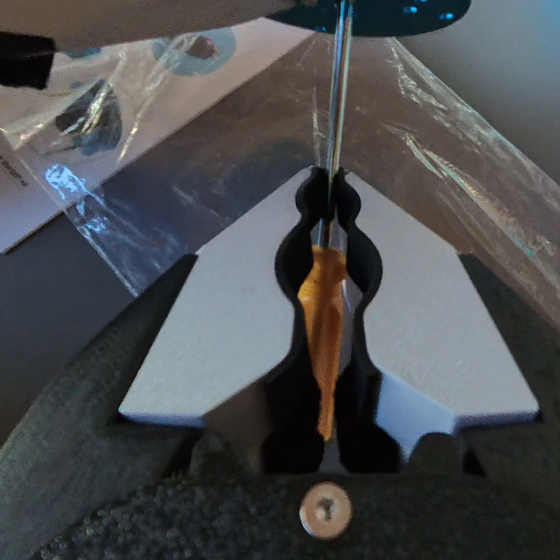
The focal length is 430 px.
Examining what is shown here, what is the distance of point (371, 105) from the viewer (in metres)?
0.194

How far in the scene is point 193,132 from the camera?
19.2 cm

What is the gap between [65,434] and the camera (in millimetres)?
70

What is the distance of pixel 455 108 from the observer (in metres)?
0.193

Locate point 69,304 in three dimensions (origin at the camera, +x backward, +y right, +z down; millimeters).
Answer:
(-178, -79, 7)

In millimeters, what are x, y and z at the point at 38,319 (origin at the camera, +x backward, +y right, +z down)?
(-177, -89, 12)

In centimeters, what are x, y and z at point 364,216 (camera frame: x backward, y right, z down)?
(-10.5, 2.2, -1.7)

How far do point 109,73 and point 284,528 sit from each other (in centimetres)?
20.9

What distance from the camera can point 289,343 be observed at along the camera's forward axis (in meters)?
0.078

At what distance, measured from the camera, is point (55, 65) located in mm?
200

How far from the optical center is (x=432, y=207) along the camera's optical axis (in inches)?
7.19

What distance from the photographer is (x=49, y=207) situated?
0.611 feet

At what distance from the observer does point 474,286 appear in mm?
83
